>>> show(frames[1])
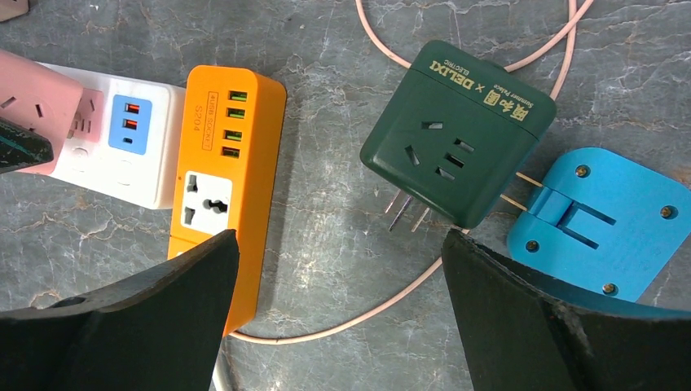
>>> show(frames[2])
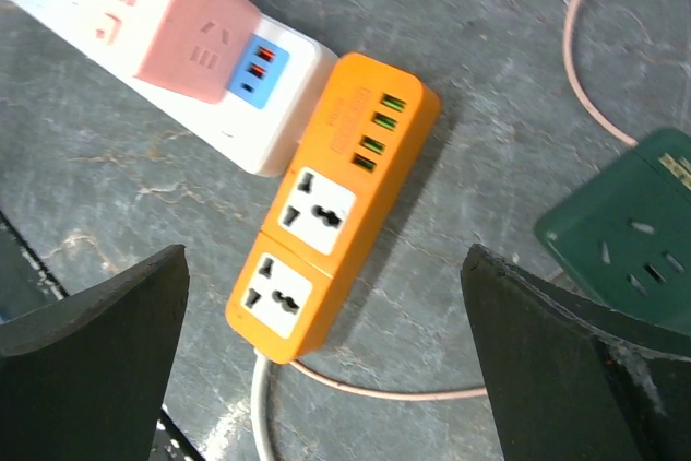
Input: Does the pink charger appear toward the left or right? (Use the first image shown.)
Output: Left.
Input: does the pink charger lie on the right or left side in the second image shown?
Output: Left.
